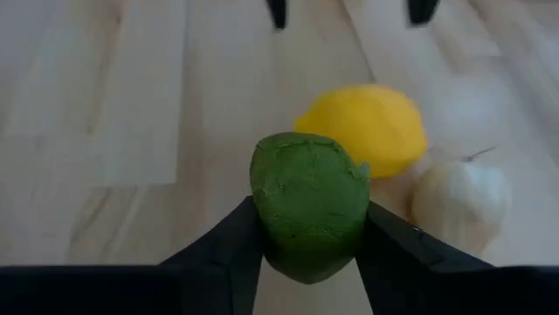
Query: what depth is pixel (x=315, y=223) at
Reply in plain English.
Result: Seen from the camera, pixel (x=315, y=223) lies at a depth of 0.084 m.
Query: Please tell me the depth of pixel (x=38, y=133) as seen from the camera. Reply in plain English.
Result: The distance between the lens and pixel (x=38, y=133) is 0.157 m.
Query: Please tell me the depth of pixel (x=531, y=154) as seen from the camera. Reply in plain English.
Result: Pixel (x=531, y=154) sits 0.196 m from the camera.
